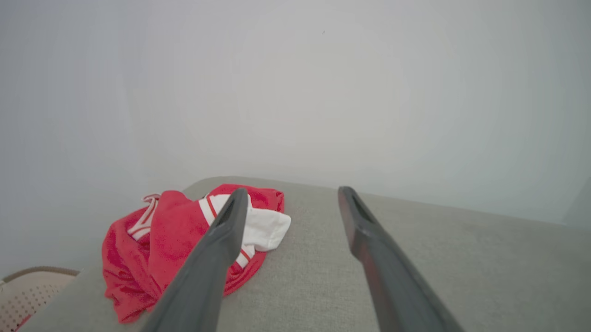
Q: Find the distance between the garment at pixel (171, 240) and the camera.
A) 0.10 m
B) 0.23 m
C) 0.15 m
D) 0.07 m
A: B
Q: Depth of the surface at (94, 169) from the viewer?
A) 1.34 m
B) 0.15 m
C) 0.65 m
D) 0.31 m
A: C
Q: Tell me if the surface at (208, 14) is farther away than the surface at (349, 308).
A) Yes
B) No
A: A
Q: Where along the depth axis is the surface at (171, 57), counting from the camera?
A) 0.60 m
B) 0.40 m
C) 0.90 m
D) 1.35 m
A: A
